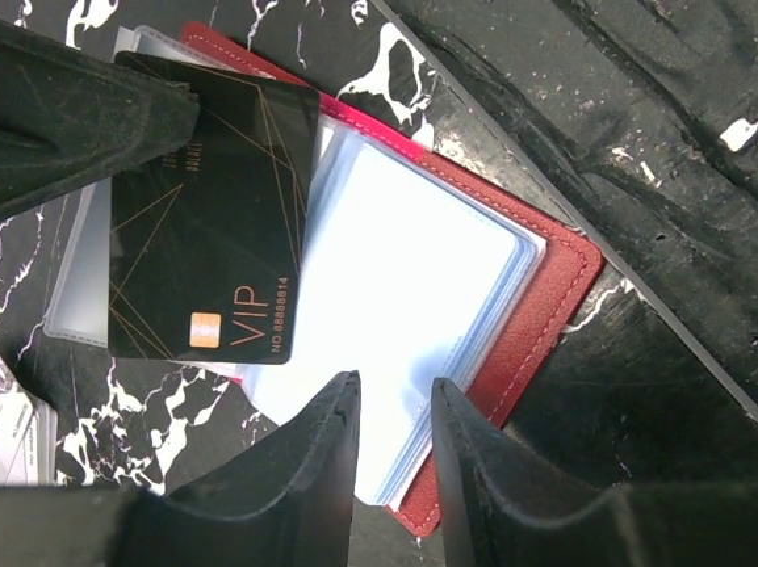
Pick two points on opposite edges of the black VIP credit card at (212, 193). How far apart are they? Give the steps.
Real span ≈ 8.3 cm
Edge pixels: (204, 360), (218, 70)
Span in pixels = sqrt((218 - 204)^2 + (360 - 70)^2) = 290 px
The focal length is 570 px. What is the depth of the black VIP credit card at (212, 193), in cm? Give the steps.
Depth = focal length * real span / span in pixels = 570 * 8.3 / 290 = 16.3 cm
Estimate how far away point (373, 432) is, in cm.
17.3
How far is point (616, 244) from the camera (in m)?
0.155
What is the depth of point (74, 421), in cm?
27.2
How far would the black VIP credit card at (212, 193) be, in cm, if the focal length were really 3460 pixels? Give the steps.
Depth = focal length * real span / span in pixels = 3460 * 8.3 / 290 = 99.0 cm
